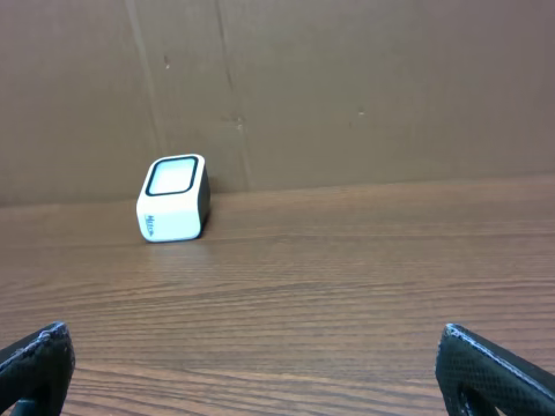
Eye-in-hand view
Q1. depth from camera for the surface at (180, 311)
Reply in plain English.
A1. Roughly 0.391 m from the viewpoint.

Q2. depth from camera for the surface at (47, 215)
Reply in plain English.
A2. Roughly 0.681 m from the viewpoint.

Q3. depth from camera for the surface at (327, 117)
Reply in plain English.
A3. Roughly 0.595 m from the viewpoint.

